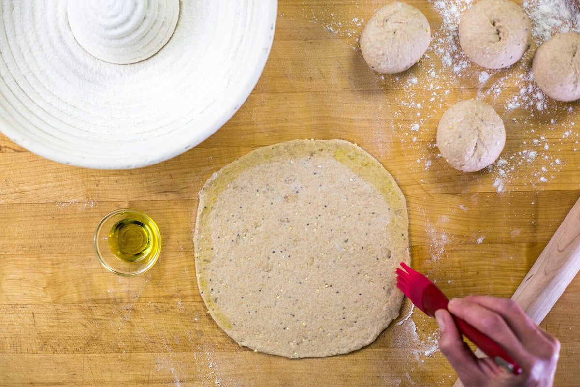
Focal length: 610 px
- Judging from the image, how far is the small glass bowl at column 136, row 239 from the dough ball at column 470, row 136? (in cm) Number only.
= 34.9
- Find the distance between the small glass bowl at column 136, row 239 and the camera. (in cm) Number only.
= 62.6
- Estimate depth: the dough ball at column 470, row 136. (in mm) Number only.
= 596
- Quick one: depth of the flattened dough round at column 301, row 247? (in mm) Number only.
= 630
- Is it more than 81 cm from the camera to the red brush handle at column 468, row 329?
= No.
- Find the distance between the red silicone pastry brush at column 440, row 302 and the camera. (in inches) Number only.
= 22.6
